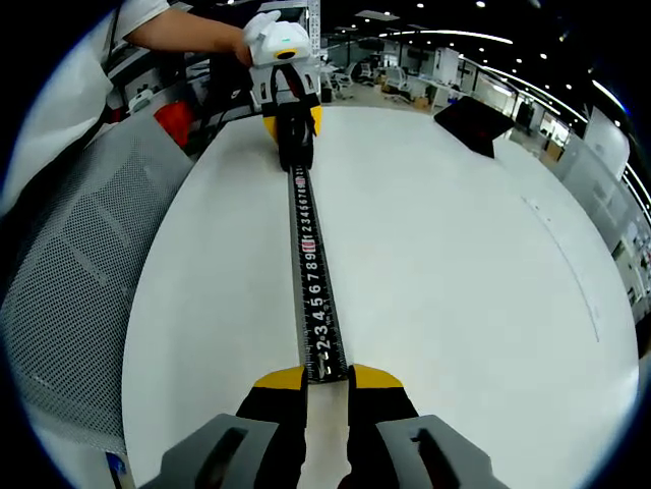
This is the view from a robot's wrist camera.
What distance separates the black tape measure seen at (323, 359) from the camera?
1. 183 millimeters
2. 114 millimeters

2

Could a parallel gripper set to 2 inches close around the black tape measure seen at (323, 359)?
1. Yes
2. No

1

